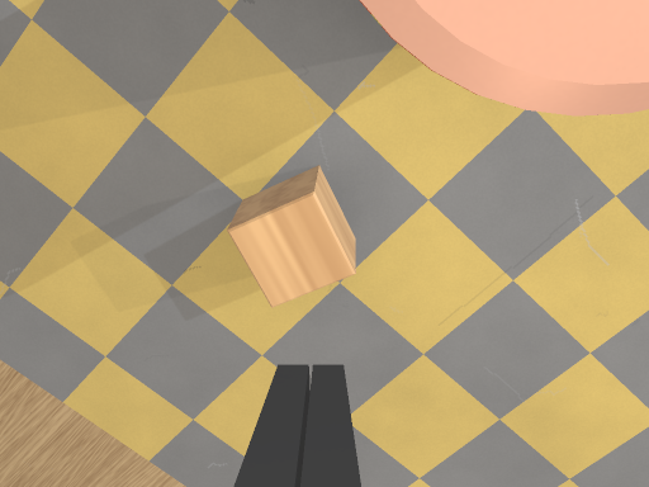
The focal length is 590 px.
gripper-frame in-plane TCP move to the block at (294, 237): left by 1 cm, up by 1 cm
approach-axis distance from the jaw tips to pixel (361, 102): 9 cm
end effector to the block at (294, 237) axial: 6 cm
